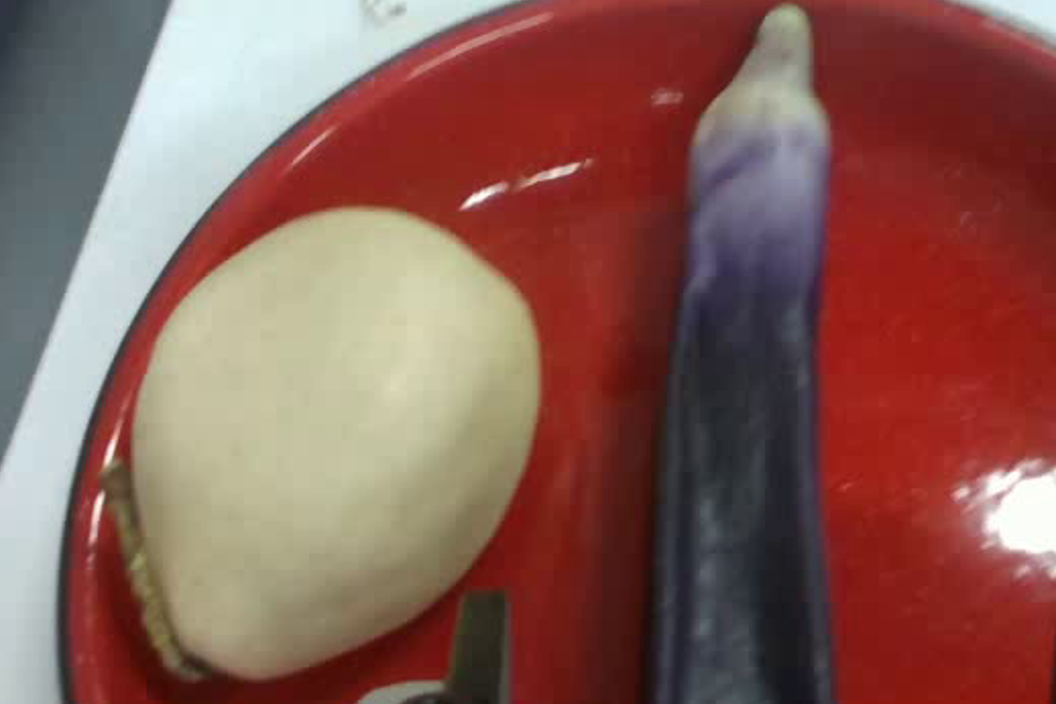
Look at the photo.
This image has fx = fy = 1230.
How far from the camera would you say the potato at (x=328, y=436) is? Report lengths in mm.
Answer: 208mm
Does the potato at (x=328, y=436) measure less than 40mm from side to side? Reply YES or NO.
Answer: NO
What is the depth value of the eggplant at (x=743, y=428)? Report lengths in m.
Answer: 0.226m
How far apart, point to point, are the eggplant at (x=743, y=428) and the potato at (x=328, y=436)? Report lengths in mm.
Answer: 75mm
